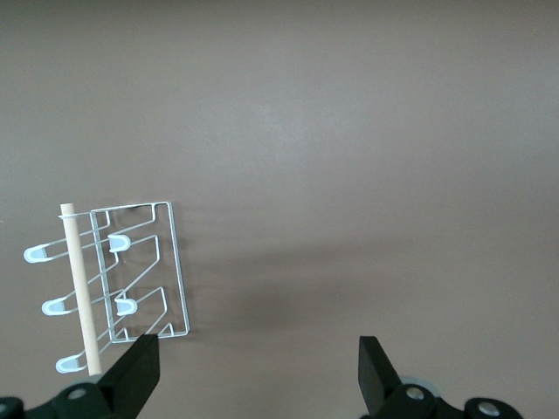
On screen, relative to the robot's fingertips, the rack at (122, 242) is higher.
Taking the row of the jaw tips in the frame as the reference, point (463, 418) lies below it.
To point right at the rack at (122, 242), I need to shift 7.0 inches to the left and 0.3 inches up.
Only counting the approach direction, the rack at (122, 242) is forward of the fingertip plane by 9.2 inches.
